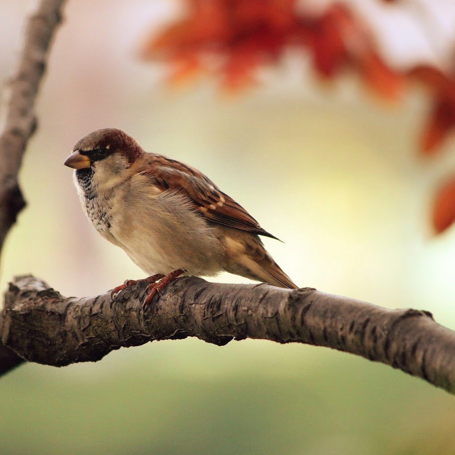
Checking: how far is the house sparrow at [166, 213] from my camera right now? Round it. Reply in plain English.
48 cm or so.
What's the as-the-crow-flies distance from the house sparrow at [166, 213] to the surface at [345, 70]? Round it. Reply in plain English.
11 cm
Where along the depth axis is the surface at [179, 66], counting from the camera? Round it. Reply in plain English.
Roughly 50 cm.
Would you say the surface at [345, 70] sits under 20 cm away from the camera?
No.
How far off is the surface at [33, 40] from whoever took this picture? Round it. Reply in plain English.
That's 46 cm.
